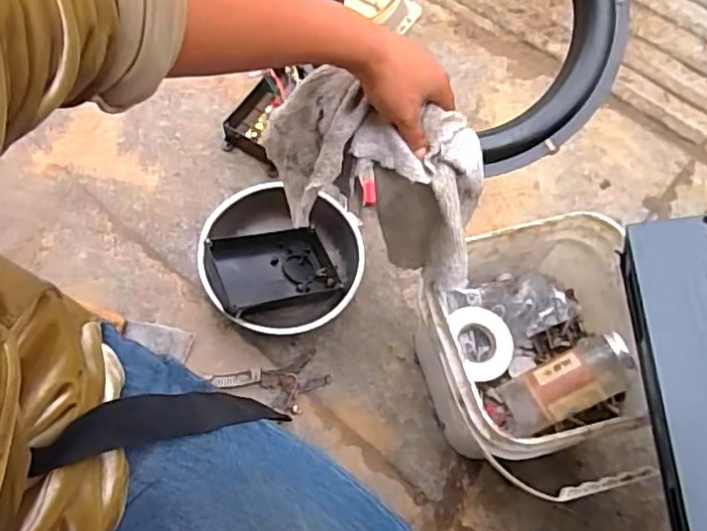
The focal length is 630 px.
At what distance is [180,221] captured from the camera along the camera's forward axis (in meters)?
0.837

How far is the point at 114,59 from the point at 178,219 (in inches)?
20.69

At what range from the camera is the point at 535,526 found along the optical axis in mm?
726

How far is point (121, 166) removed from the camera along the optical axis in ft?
2.864

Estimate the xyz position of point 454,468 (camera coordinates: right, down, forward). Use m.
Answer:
(0.113, 0.231, 0.745)

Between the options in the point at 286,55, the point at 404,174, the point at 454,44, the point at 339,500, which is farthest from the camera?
the point at 454,44

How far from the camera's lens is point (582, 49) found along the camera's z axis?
0.575 m

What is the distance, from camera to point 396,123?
522 mm

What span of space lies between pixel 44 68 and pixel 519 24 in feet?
2.946

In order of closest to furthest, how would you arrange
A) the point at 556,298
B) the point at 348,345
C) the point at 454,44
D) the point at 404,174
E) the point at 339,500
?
the point at 339,500 → the point at 404,174 → the point at 556,298 → the point at 348,345 → the point at 454,44

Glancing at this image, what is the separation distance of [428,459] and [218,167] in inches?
18.59

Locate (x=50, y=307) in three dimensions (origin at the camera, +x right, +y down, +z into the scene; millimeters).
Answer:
(-196, 27, 391)

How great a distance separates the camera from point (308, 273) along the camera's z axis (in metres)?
0.804

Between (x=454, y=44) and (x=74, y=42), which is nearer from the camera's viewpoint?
(x=74, y=42)

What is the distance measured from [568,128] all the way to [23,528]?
0.517 metres

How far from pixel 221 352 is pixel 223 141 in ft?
1.023

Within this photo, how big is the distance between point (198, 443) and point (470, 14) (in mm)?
834

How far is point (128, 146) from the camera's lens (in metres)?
0.888

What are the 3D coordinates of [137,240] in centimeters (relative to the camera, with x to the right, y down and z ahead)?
(-29.2, -3.3, 82.7)

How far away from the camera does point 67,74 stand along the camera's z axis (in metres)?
0.278

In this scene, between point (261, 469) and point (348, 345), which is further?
point (348, 345)

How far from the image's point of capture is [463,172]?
0.554 m

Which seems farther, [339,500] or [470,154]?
[470,154]
